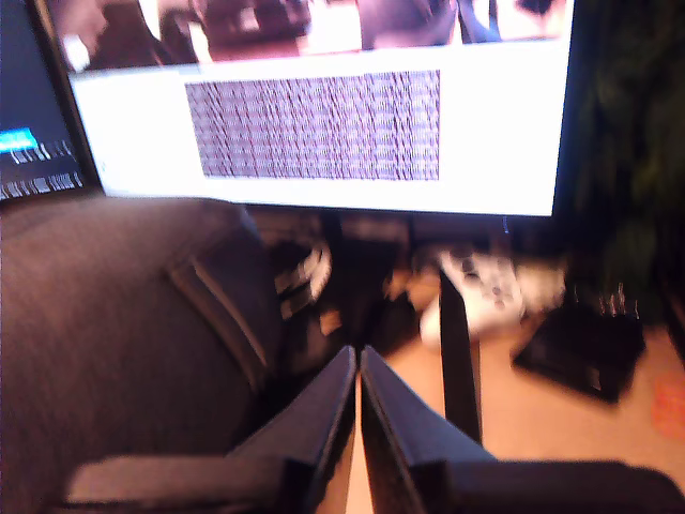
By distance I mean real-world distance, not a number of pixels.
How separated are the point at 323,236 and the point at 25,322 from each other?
43.0 cm

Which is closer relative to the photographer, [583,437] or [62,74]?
[583,437]

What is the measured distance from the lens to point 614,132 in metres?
0.425

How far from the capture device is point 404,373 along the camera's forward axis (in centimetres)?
46.8

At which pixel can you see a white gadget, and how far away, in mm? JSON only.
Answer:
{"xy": [481, 284], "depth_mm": 501}

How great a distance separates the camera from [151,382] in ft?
0.999

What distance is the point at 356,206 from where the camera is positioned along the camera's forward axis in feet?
1.704

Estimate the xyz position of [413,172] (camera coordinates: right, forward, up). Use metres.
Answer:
(0.064, 0.483, 0.087)

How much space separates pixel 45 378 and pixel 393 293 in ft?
1.245

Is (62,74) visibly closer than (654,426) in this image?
No

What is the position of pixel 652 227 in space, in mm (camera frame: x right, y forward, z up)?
(284, 456, 30)

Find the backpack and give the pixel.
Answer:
[106, 333]

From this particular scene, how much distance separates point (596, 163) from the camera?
44.9 centimetres

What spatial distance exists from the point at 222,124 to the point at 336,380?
47.5cm

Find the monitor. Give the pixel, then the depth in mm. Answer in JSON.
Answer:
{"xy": [322, 118], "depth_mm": 488}

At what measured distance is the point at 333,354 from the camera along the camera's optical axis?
48.1 cm

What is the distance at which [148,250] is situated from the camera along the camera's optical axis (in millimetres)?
362

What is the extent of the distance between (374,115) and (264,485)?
0.448m

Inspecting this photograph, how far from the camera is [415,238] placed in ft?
2.112

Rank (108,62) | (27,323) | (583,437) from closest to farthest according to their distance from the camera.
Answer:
(27,323) → (583,437) → (108,62)
